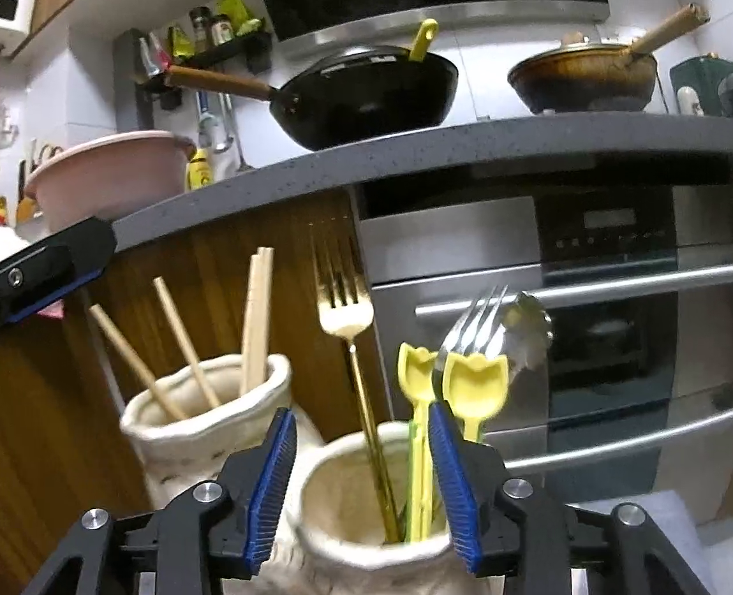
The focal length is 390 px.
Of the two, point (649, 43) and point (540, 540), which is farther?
point (649, 43)

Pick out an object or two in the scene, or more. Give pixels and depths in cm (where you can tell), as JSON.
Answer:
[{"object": "gold fork", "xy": [344, 313], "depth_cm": 19.3}, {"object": "chopstick cup", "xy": [201, 433], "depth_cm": 12.6}, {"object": "silver fork", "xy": [475, 318]}]

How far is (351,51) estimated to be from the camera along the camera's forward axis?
583 millimetres

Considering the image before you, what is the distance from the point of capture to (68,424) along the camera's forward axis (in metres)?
0.461

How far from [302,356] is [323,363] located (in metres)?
0.029

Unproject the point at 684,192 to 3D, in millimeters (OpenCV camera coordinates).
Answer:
(392, -136, 357)

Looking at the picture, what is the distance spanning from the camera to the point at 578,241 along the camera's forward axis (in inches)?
15.78

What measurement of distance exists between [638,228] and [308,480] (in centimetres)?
44.8

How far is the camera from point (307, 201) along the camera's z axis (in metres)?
0.446

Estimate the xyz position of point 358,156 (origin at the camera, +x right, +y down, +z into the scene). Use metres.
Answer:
(-0.008, -0.149, 0.396)

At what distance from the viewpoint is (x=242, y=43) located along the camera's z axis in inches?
34.12

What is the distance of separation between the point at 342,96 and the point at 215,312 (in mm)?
380

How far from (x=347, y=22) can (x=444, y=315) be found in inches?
33.73

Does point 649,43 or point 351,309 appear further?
point 649,43

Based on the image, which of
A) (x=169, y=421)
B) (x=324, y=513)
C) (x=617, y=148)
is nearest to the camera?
(x=324, y=513)

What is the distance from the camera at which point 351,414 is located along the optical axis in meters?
0.495

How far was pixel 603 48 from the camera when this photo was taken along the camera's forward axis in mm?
475

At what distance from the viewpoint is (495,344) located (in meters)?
0.144
